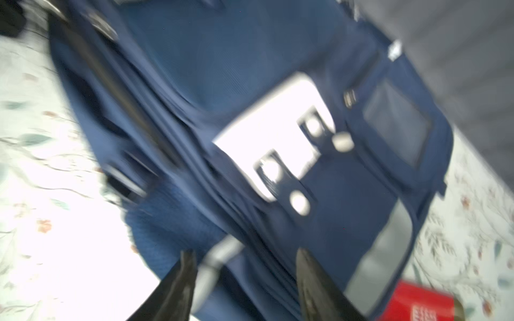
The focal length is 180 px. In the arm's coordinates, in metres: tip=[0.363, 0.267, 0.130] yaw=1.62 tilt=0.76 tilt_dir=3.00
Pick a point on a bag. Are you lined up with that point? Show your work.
Bag: pixel (252, 107)
Going straight down, the gripper lands at: (235, 244)
Offset right in the picture ≈ 0.012 m
Offset up in the picture ≈ 0.103 m
Picture right, in the arm's axes = (cos(yaw), sin(yaw)) = (cos(1.62), sin(1.62)) = (-0.049, 0.999)
Picture up, in the arm's axes = (-sin(yaw), cos(yaw)) = (-0.999, -0.049)
Move = offset right · picture right + offset up · picture up = 0.012 · (-0.049, 0.999) + 0.103 · (-0.999, -0.049) = (-0.103, 0.007) m
Goal = tip + move = (0.363, 0.267) + (-0.103, 0.007) = (0.260, 0.274) m
Length of the move = √((-0.103)² + 0.007²) = 0.103 m
Lined up (within 0.02 m)? 0.103 ≥ 0.02, so no
